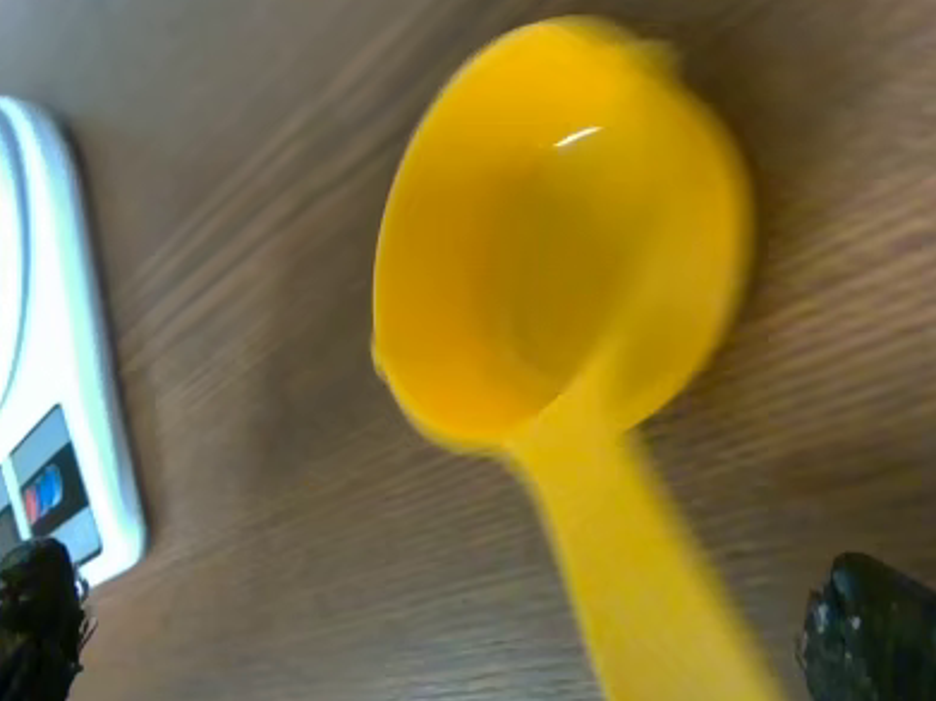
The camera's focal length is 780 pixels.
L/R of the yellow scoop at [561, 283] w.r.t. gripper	right
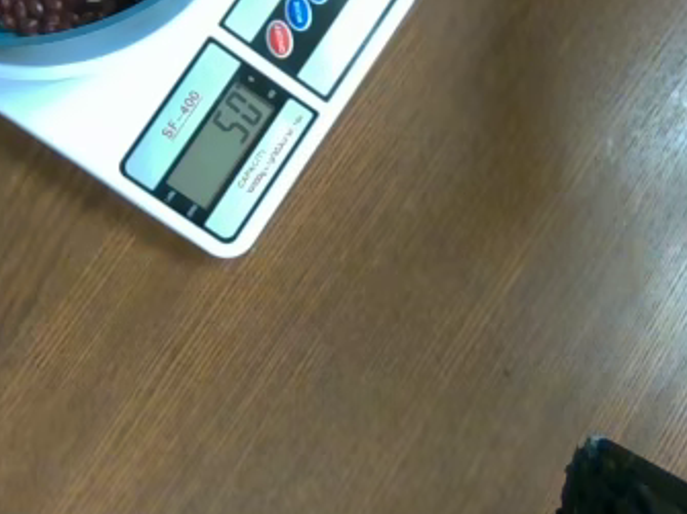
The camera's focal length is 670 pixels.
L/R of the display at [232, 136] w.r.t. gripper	left
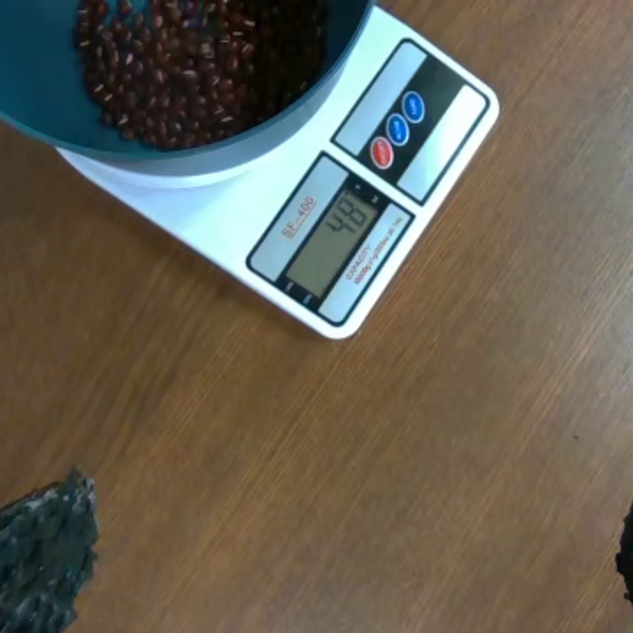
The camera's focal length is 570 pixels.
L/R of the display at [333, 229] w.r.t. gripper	left
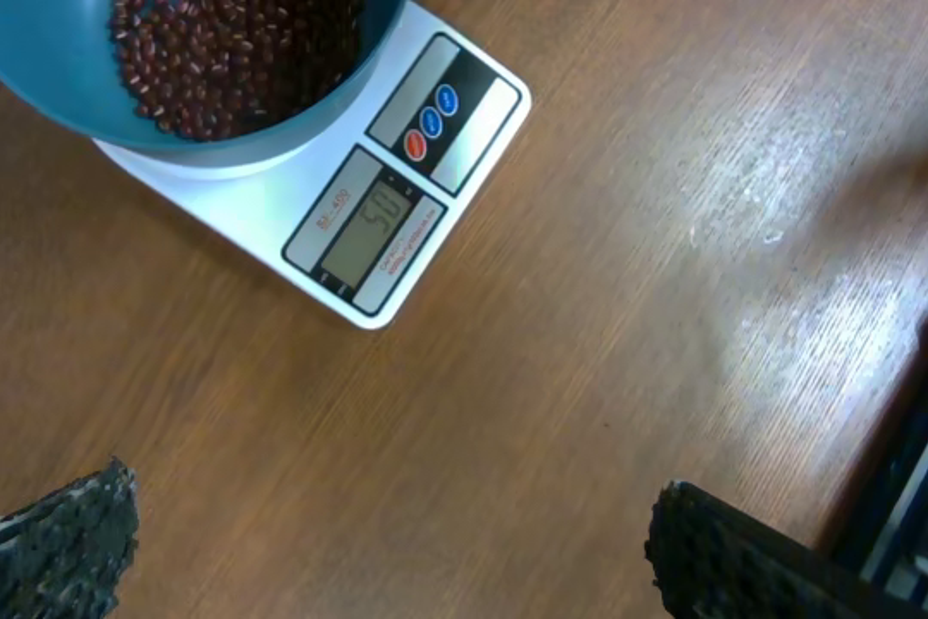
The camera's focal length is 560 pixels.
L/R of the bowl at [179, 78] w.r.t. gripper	left
